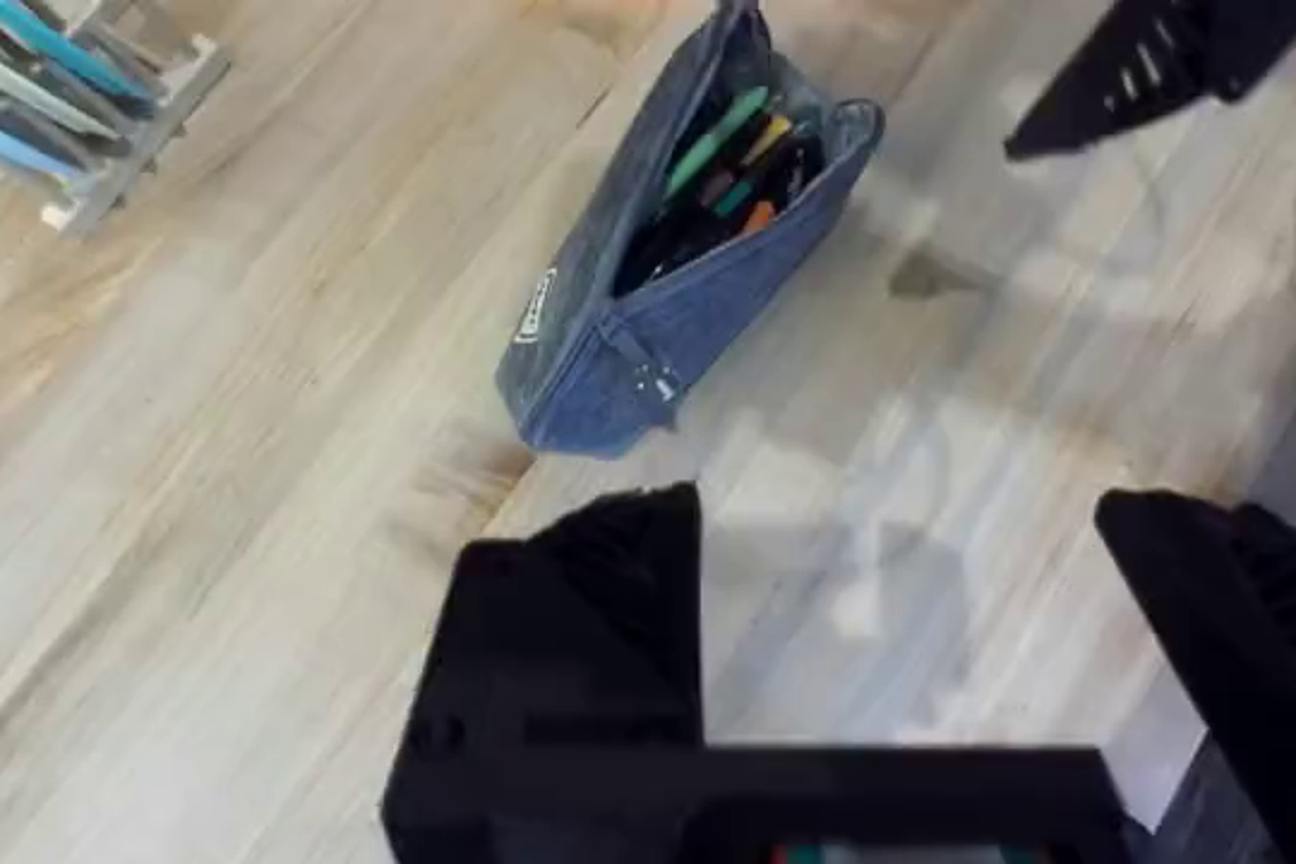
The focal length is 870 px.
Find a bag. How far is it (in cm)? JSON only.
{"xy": [606, 358], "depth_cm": 37.8}
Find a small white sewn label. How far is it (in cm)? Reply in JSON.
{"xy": [526, 337], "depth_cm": 41.3}
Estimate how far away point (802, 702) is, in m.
0.43
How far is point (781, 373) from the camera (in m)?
0.46
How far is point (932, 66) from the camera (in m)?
0.50
